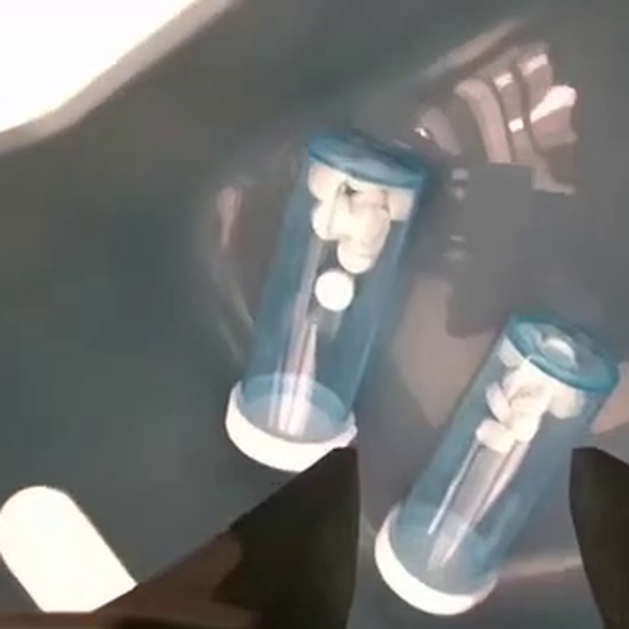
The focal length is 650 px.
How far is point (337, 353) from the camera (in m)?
0.133
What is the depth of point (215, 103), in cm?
12.9
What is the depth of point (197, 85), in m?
0.129
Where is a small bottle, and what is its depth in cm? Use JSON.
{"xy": [353, 201], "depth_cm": 12.0}
